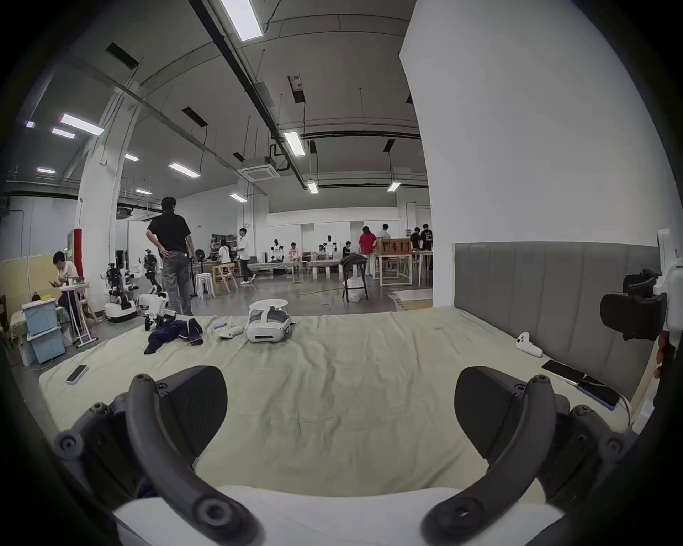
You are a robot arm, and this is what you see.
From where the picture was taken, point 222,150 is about 17.9 ft away.
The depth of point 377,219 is 22.6 ft.
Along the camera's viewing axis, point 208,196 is 22.2 ft out.
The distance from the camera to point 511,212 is 2.1 ft.
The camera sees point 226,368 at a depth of 1.7 ft.
